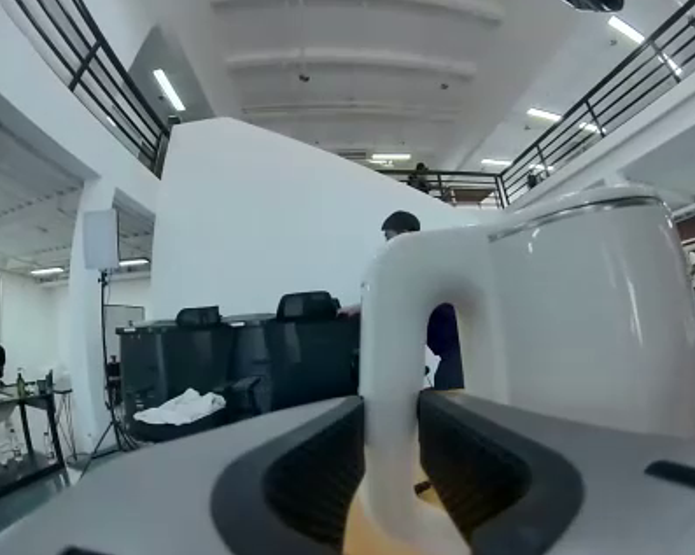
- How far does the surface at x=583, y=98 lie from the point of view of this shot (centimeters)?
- Depth: 265.6 cm.
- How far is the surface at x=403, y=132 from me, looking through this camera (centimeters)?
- 717.9 cm, roughly.
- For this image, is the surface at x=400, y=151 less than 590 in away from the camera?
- yep
